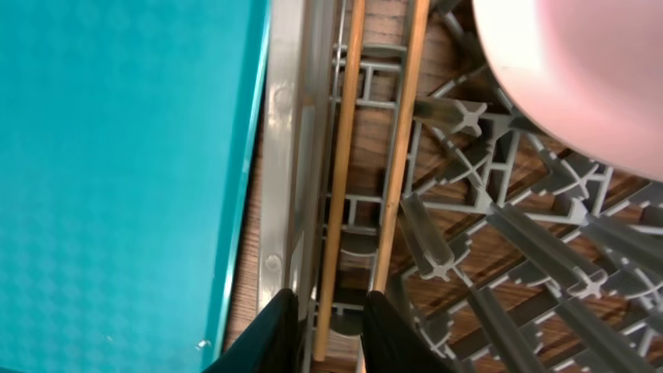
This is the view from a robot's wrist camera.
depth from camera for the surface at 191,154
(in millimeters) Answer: 206 millimeters.
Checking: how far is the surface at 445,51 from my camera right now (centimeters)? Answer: 17.6 centimeters.
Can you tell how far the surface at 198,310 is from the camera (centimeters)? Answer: 23.4 centimeters.
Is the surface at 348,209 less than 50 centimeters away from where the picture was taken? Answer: Yes.
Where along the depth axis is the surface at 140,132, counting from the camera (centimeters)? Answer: 20.5 centimeters.
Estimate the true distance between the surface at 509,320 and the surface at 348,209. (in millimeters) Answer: 102 millimeters.
